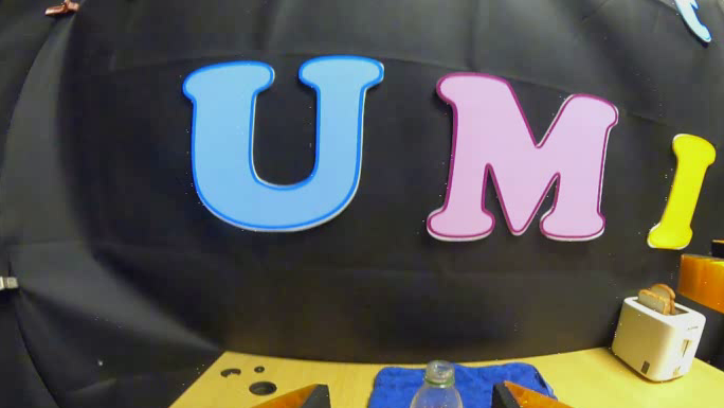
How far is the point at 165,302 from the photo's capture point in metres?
0.615

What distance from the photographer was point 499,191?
0.526 m

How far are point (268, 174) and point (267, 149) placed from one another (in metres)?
0.044

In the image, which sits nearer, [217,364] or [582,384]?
[582,384]

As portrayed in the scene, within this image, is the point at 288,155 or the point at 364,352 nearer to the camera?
the point at 288,155

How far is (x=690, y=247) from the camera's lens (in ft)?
1.719

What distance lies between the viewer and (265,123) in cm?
52.2

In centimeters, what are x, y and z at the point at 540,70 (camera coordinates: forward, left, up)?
(49.3, -29.4, 27.2)

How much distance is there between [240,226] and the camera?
1.810 feet

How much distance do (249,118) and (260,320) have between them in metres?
0.413

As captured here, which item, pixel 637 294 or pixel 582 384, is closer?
pixel 582 384

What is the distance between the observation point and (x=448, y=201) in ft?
1.745

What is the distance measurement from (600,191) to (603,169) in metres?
0.049

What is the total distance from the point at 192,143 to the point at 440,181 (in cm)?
42.5

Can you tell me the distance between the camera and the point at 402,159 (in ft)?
1.725

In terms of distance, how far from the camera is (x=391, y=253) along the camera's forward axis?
55.8 cm

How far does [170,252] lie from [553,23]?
86.5 cm

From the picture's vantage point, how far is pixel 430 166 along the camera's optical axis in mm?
526

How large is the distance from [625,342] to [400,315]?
1.771ft

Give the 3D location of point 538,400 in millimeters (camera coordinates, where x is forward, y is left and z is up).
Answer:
(104, -70, -90)

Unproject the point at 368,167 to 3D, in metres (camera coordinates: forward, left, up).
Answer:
(0.530, -0.010, 0.063)
